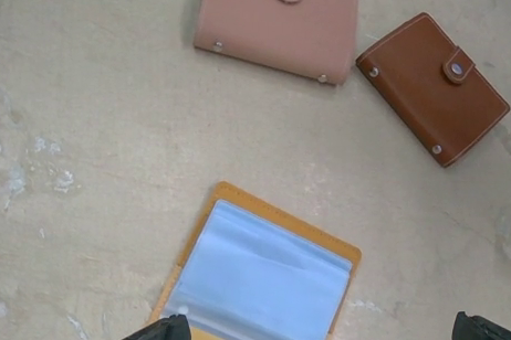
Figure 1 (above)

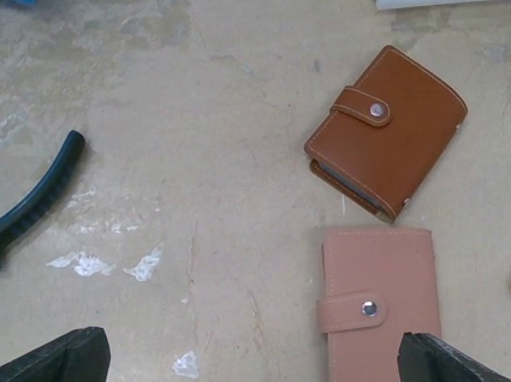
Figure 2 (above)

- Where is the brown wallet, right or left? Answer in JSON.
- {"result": "right"}
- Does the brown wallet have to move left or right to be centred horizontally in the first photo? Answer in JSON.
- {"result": "left"}
